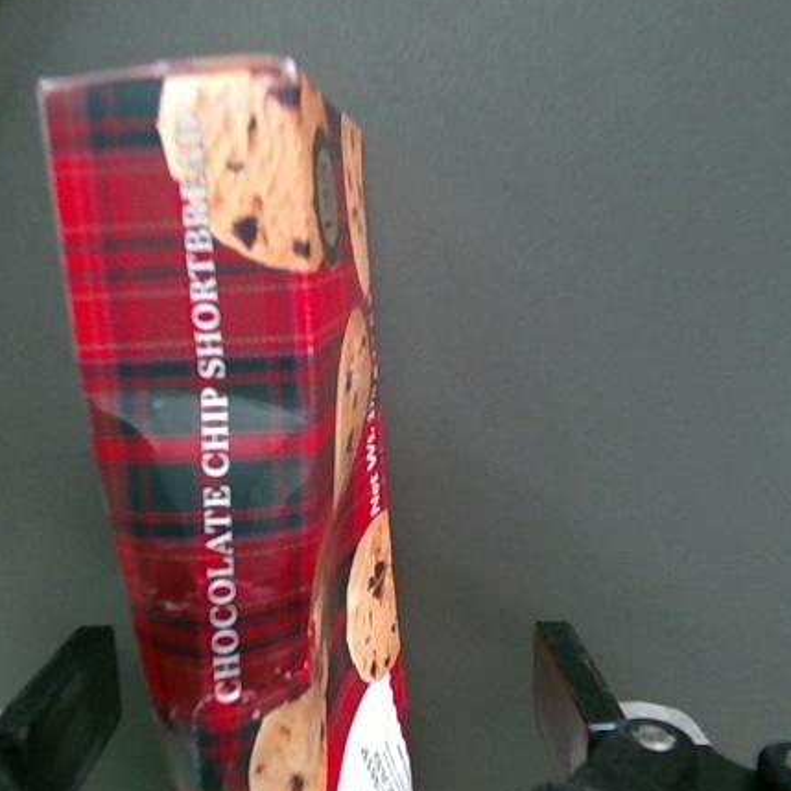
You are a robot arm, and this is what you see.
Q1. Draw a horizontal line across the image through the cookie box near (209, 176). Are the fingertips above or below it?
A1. In the image, the fingertips are below the cookie box near (209, 176).

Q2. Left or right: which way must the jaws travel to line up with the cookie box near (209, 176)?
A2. Left!

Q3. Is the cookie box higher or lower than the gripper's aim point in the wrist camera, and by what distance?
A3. Target offset 9.3 cm up.

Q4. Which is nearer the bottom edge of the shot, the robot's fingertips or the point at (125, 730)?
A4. The point at (125, 730) is nearer the bottom of the shot than the robot's fingertips.

